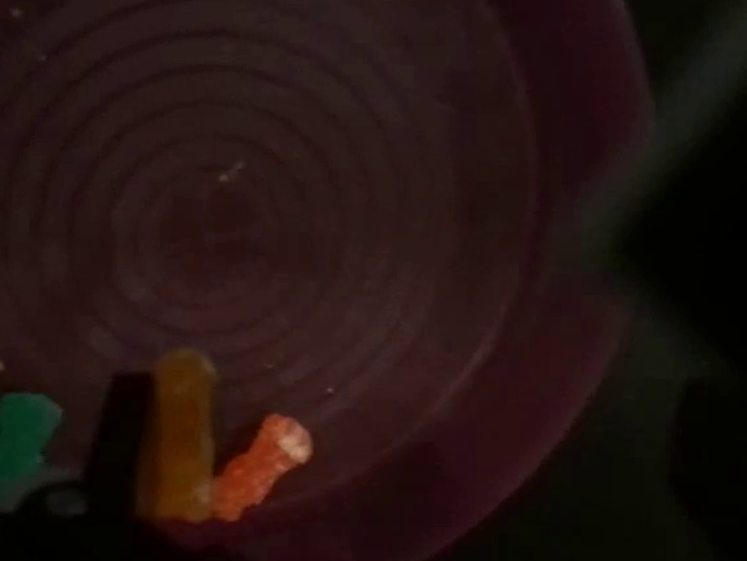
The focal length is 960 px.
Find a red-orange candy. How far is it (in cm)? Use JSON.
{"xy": [268, 467], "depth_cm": 22.8}
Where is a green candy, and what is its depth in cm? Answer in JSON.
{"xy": [21, 443], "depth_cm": 21.7}
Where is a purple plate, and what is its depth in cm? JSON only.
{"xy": [199, 96], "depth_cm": 19.7}
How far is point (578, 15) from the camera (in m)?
0.199
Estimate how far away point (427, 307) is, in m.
0.226
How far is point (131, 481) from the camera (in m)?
0.125
